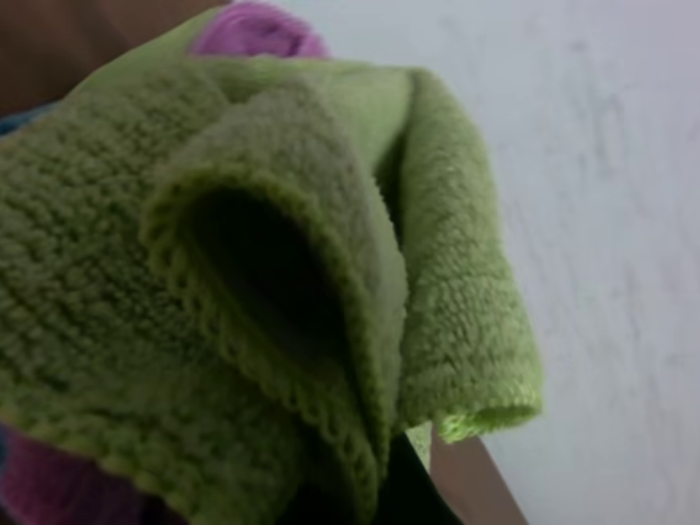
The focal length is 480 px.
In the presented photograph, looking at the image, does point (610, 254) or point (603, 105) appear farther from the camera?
point (610, 254)

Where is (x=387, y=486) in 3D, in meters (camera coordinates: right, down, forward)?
(0.005, 0.030, 0.063)

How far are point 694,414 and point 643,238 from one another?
0.185 m

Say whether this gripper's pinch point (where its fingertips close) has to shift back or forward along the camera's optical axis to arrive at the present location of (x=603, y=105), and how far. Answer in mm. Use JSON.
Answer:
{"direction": "forward", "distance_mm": 157}

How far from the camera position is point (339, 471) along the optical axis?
0.065 m

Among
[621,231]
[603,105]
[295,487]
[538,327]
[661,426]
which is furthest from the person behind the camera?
[661,426]

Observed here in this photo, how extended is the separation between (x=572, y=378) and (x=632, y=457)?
0.392ft

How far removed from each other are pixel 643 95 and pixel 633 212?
0.071m

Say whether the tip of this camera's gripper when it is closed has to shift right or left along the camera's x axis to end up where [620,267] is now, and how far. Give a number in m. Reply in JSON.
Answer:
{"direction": "right", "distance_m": 0.179}

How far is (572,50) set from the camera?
9.50 inches

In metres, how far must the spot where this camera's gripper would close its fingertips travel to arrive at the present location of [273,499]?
0.035

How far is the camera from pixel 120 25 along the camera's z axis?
0.193 m

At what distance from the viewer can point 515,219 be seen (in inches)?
12.24

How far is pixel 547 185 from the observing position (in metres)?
0.290

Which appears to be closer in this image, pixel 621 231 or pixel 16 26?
pixel 16 26

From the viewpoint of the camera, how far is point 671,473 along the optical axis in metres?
0.432

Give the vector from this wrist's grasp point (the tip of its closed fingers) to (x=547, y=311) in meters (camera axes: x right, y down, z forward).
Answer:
(0.149, 0.003, 0.259)

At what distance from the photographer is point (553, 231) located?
309mm

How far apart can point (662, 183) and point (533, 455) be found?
319 mm

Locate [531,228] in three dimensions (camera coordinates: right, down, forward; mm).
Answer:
(120, -23, 313)

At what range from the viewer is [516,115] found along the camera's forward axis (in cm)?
27.0

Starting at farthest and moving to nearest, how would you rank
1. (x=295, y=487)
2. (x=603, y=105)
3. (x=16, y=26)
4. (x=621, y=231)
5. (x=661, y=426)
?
(x=661, y=426) > (x=621, y=231) > (x=603, y=105) > (x=16, y=26) > (x=295, y=487)

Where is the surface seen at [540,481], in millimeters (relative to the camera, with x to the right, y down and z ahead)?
(204, 235, 505)

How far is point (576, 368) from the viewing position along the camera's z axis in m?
0.384

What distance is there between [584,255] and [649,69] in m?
0.121

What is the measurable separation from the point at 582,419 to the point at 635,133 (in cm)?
27.2

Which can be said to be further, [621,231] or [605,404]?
[605,404]
